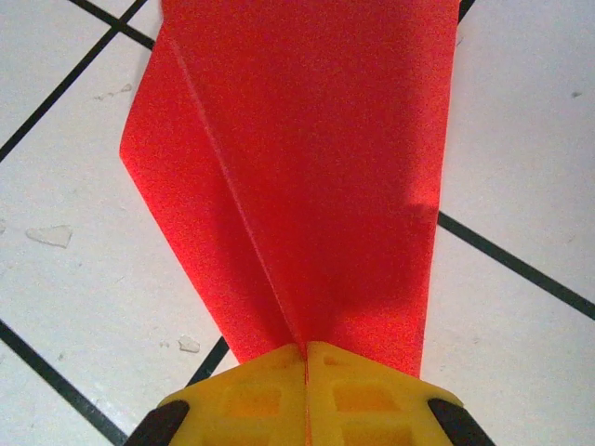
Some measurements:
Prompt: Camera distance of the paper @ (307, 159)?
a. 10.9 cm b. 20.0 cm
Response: a

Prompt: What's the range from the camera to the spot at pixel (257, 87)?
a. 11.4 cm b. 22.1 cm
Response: a

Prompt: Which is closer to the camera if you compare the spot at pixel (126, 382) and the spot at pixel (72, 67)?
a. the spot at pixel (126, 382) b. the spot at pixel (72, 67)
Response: a

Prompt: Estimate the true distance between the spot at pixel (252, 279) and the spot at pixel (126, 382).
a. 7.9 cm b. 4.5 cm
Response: b

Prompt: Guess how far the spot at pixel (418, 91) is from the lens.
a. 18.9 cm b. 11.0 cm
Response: b

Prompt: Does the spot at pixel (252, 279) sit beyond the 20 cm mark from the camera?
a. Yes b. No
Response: b

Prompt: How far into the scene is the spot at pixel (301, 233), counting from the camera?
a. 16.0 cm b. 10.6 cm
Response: b

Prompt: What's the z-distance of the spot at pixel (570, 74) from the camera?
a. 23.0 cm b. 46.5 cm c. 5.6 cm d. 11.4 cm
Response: d

